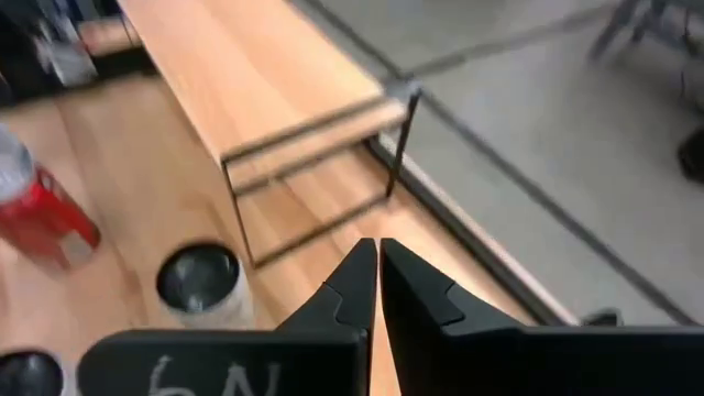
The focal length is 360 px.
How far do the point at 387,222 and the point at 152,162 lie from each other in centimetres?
32.9

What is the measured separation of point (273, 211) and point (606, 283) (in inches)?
59.43

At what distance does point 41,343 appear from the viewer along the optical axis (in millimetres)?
340

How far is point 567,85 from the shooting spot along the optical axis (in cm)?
221.4

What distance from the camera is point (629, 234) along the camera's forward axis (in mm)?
1562

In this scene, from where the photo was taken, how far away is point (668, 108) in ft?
7.031

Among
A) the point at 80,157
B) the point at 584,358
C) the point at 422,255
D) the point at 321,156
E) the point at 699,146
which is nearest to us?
the point at 584,358

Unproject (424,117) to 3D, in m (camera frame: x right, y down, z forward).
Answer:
(0.394, -0.419, 1.911)

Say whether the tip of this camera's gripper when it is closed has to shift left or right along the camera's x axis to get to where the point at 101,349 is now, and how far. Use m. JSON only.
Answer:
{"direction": "left", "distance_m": 0.035}

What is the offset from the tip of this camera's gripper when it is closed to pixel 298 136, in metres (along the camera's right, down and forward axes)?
(-0.058, -0.073, 0.223)

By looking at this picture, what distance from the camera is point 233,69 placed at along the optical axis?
0.388 m

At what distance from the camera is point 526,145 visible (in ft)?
6.079

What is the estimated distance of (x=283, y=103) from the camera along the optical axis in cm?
36.0

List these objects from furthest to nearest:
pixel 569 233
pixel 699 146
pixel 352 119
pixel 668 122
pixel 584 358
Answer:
pixel 668 122 > pixel 699 146 > pixel 569 233 > pixel 352 119 > pixel 584 358

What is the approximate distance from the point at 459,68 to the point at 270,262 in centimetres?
213.9

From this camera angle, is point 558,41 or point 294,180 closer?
point 294,180

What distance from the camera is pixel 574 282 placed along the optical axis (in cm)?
140.3

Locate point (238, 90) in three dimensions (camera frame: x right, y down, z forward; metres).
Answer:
(-0.115, -0.108, 0.367)

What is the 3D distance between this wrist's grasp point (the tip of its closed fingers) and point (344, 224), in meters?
0.347

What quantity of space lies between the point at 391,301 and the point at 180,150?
0.492 m

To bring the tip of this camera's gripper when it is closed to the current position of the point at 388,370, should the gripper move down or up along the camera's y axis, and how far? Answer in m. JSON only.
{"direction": "down", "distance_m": 0.156}

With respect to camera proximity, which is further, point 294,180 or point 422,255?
point 294,180

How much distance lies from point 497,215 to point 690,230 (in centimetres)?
89.7

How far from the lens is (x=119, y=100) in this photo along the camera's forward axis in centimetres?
55.2

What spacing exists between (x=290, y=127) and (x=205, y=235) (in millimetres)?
184

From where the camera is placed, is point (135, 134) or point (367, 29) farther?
point (367, 29)

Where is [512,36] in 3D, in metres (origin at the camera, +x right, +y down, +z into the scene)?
(1.147, -1.125, 2.515)
